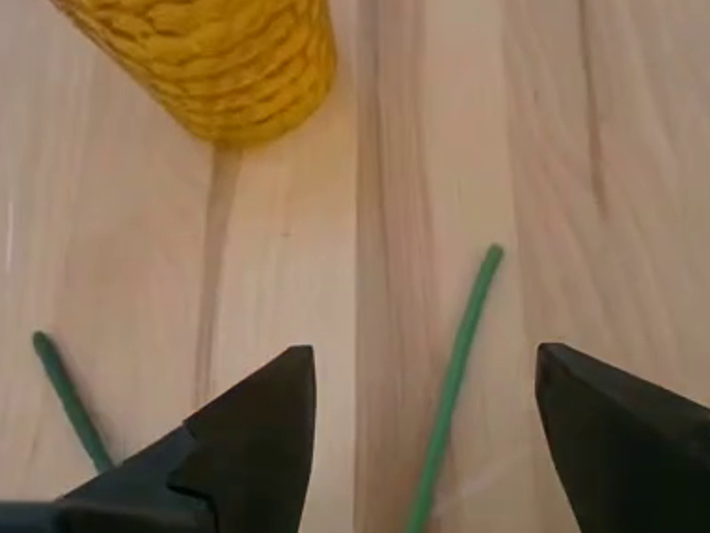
Locate the yellow vase and estimate the distance from the camera (centimeters).
Answer:
x=185, y=25, 13.6 centimeters
